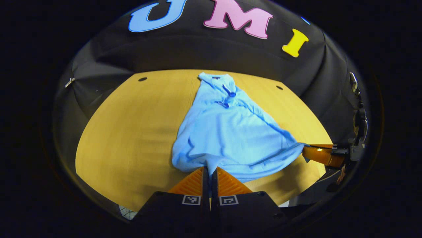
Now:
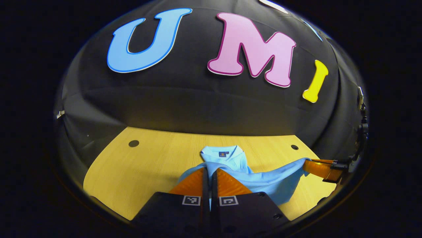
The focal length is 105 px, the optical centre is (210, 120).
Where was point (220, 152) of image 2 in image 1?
[213, 77]
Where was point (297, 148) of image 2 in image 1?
[282, 89]
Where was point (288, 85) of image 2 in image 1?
[265, 37]
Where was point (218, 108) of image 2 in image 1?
[212, 49]
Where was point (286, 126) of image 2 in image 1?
[269, 70]
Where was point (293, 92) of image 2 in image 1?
[272, 44]
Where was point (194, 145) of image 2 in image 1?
[191, 77]
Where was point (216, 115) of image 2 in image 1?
[210, 53]
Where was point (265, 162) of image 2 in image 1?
[250, 88]
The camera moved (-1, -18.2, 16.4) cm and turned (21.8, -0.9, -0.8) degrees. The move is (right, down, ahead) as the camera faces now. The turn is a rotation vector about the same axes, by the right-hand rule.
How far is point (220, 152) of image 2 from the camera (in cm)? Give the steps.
In image 1: (213, 77)
Lens distortion: too large to triangulate
Depth by eye ≈ 41.3 cm
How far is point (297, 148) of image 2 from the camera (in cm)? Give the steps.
In image 1: (282, 89)
Lens distortion: too large to triangulate
Depth by eye ≈ 42.5 cm
